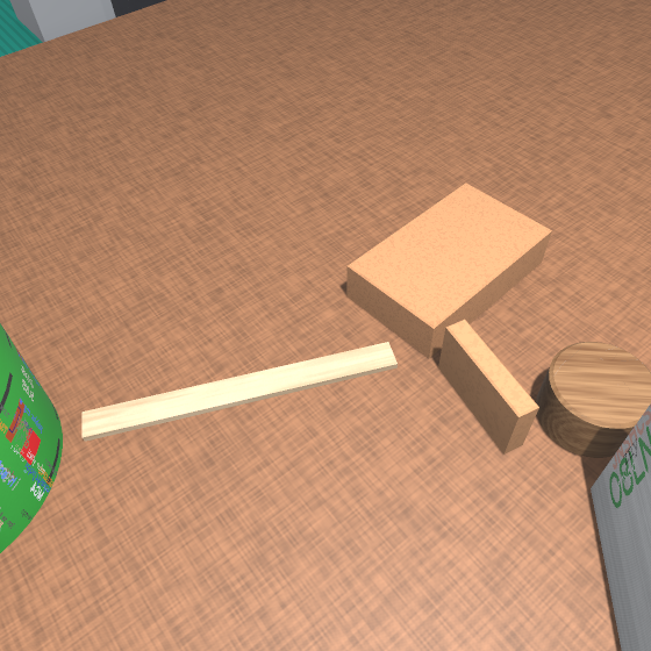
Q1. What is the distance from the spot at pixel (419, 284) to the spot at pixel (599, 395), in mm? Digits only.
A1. 92

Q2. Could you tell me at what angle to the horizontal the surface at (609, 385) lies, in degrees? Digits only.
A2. 0

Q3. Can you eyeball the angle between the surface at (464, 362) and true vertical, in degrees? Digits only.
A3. 0

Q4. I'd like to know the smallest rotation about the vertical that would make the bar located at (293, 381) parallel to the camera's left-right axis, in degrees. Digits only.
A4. 14

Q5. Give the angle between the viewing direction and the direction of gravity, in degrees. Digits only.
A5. 39

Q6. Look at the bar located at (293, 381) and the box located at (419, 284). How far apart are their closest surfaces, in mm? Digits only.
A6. 8

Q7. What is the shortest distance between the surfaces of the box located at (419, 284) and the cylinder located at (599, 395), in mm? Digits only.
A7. 46

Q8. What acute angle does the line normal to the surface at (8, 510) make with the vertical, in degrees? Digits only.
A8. 88

